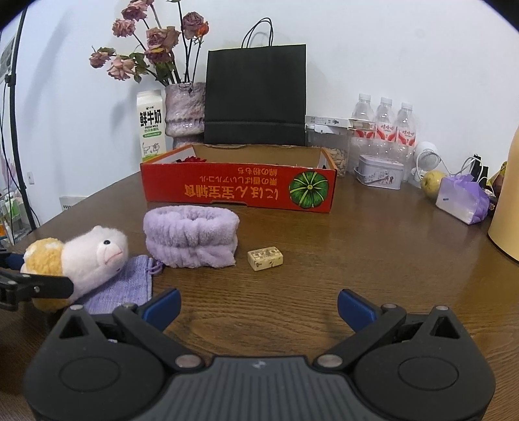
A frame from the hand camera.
Q1. With view-space z negative in front of the camera, would the small wooden block at <265, 257> or the purple pouch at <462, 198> have a z of smaller magnitude? Answer the small wooden block at <265, 257> or the purple pouch.
A1. the small wooden block

Q2. If the image were rotated 180 degrees in its own plane, which side of the purple pouch would the small wooden block at <265, 257> be on, right or left?
A2. right

Q3. Which side of the purple headband, left or right, should a spoon go if it must sit between the purple headband and the small wooden block at <265, 257> in the picture?
A3. right

Q4. If only a small saucer is free to put one down on, which would fit on it more easily, the purple headband or the black paper bag at <256, 88>?
A4. the purple headband

Q5. With a dark bar growing down from the image's top, would the small wooden block at <265, 257> stay uncovered longer than the apple?
A5. yes

Q6. If I tell a helper to swap the purple pouch with the purple headband, in which direction would they carry the purple headband across the image, left or right?
A6. right

